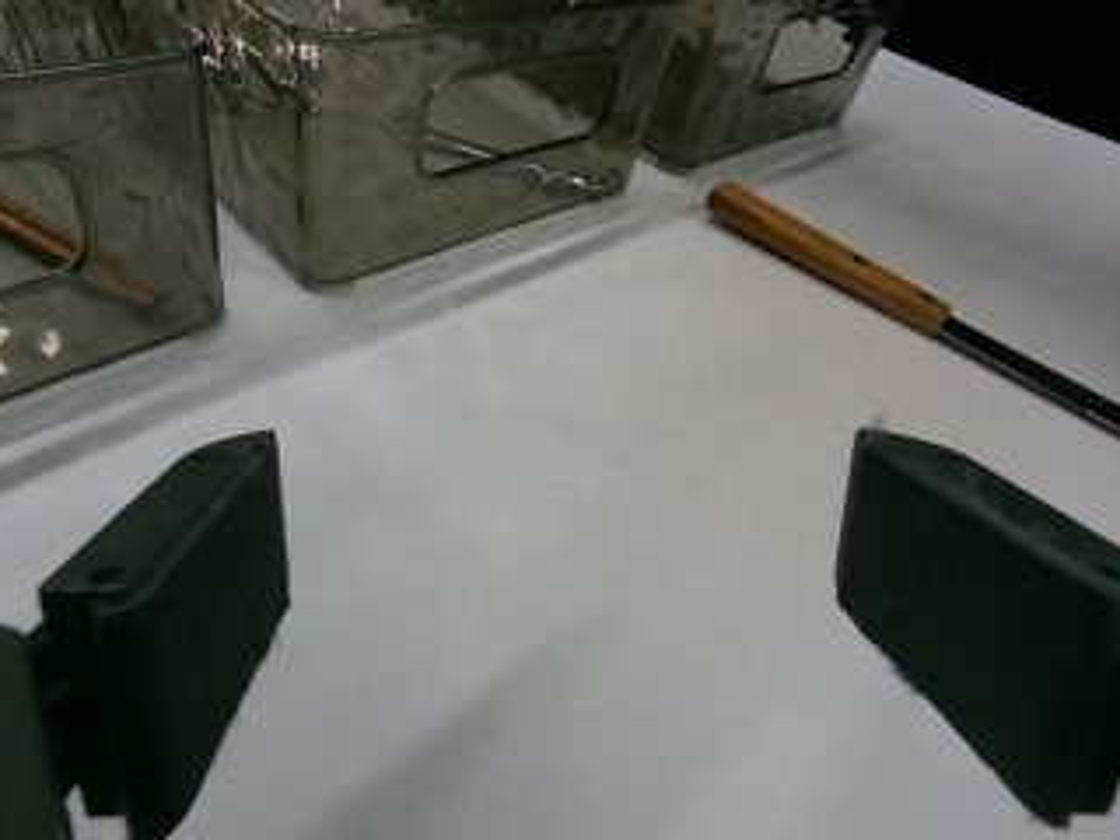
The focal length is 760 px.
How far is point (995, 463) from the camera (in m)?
0.23
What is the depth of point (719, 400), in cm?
22.6
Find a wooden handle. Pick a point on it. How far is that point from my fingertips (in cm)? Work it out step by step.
Where the fingertips would meet: pixel (572, 463), depth: about 11.2 cm
Wooden handle: pixel (778, 232), depth: about 28.7 cm
Ahead = object depth - fingertip depth = 28.7 - 11.2 = 17.5 cm
Right of the fingertips: about 9.5 cm
Down from the fingertips: about -7.7 cm
Straight-line distance = sqrt(ahead^2 + right^2 + down^2) = sqrt(17.5^2 + 9.5^2 + (-7.7)^2) = 21.3 cm
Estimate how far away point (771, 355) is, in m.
0.25
